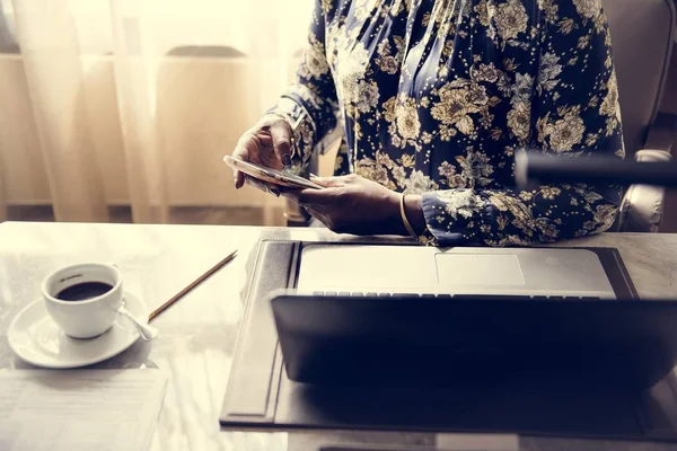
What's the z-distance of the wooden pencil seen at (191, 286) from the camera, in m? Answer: 1.266m
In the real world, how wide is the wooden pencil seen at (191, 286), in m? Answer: 0.006m
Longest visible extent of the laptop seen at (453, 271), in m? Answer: 0.380m
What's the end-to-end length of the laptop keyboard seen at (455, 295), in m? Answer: 0.277m
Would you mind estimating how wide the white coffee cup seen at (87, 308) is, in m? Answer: 0.089m
